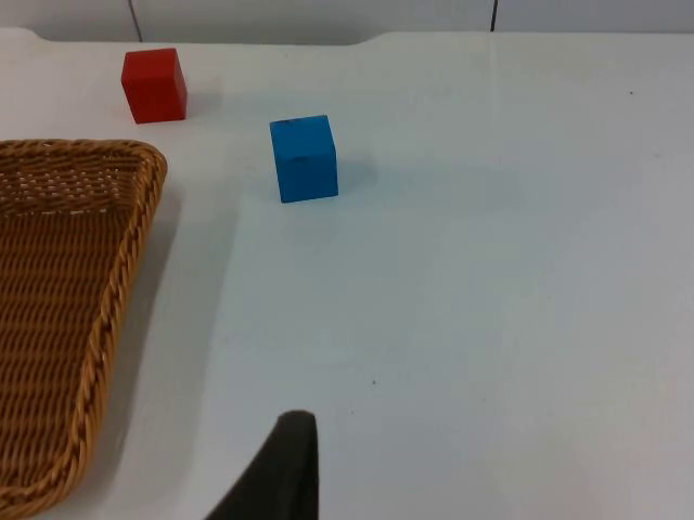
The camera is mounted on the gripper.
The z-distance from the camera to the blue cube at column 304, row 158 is 52.6 cm.
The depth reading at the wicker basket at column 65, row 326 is 47.2 cm.
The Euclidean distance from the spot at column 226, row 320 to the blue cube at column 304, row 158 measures 14.3 cm.
